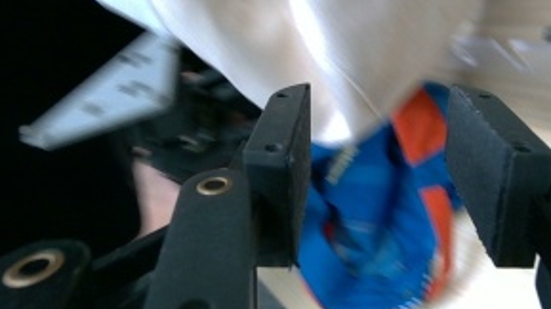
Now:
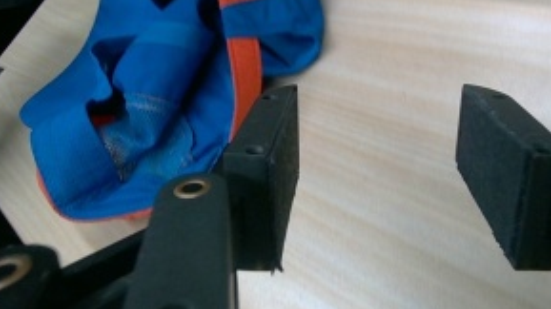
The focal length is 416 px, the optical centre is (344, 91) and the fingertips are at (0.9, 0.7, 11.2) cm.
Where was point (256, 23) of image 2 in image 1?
[437, 172]
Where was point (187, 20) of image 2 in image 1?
[380, 163]
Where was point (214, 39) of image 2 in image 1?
[399, 170]
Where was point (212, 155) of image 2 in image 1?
[420, 266]
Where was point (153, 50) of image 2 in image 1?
[358, 187]
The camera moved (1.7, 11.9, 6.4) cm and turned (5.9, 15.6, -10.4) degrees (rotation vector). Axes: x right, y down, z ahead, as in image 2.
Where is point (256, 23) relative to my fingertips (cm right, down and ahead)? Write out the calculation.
Same point in image 1: (437, 172)
Lens distortion: small
With the camera's turn undone = (437, 172) rotated by (-5.9, -15.6, 10.4) degrees = (304, 221)
Shift in y = 221 − 23 = 198 px
Pixels from centre = 221 − 91 = 130 px
Depth = (focal length × move down − pixels from centre × move ahead) ÷ shift = (416 × 11.9 − 130 × 6.4) ÷ 198 = (4950.4 − 832) ÷ 198 = 4118.4 ÷ 198 = 20.8 cm
Right of the camera = (x − centre x) × depth ÷ focal length = (256 − 344) × 20.8 ÷ 416 = -4.4 cm
Down from the camera = (y − centre y) × depth ÷ focal length = (23 − 91) × 20.8 ÷ 416 = -3.4 cm
Offset = (right, down, depth) − fingertips = (-4.4, -3.4, 20.8) − (0.9, 0.7, 11.2) = (-5.3, -4.1, 9.6) cm
Between the fingers? no
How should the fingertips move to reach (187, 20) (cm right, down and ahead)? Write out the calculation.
Same point in image 1: (380, 163)
Lens distortion: small
With the camera's turn undone = (380, 163) rotated by (-5.9, -15.6, 10.4) degrees = (247, 205)
Shift in y = 205 − 20 = 185 px
Pixels from centre = 205 − 91 = 114 px
Depth = (focal length × move down − pixels from centre × move ahead) ÷ shift = (416 × 11.9 − 114 × 6.4) ÷ 185 = (4950.4 − 729.6) ÷ 185 = 4220.8 ÷ 185 = 22.8 cm
Right of the camera = (x − centre x) × depth ÷ focal length = (187 − 344) × 22.8 ÷ 416 = -8.6 cm
Down from the camera = (y − centre y) × depth ÷ focal length = (20 − 91) × 22.8 ÷ 416 = -3.9 cm
Offset = (right, down, depth) − fingertips = (-8.6, -3.9, 22.8) − (0.9, 0.7, 11.2) = (-9.5, -4.6, 11.6) cm
Between the fingers? no
